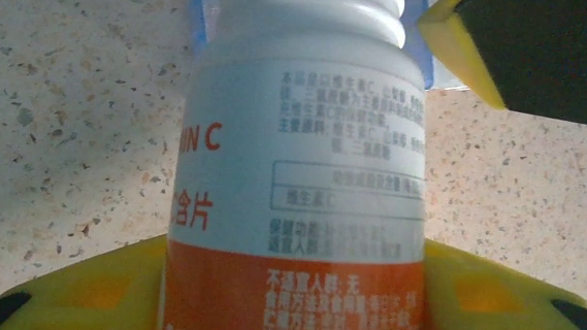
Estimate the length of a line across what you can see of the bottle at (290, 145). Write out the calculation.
Physical size ~ 4.1 cm
Edge pixels: (180, 144), (424, 147)
Size in pixels = sqrt((424 - 180)**2 + (147 - 144)**2) = 244 px
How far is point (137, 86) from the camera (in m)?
0.13
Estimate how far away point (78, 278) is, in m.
0.07
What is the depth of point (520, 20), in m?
0.10
